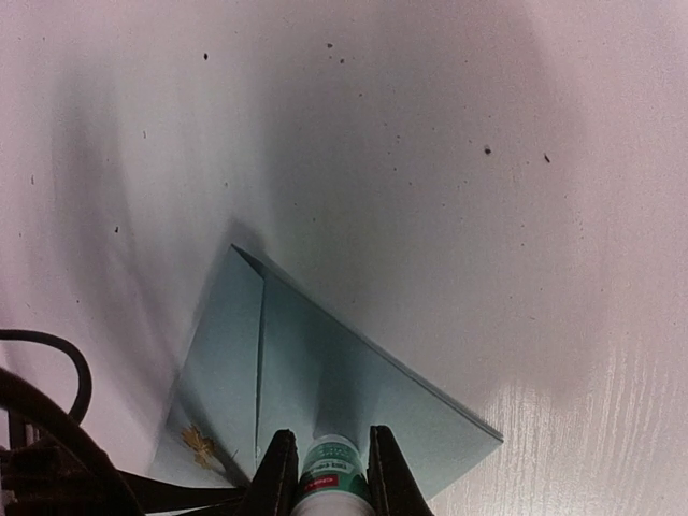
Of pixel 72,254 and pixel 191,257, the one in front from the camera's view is pixel 191,257.
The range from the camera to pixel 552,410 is 9.2 centimetres.
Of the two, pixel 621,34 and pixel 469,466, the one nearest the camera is pixel 621,34.
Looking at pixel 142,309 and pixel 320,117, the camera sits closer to pixel 320,117.
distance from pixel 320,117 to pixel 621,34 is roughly 9.0 centimetres
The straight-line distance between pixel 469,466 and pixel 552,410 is 3.5 centimetres.
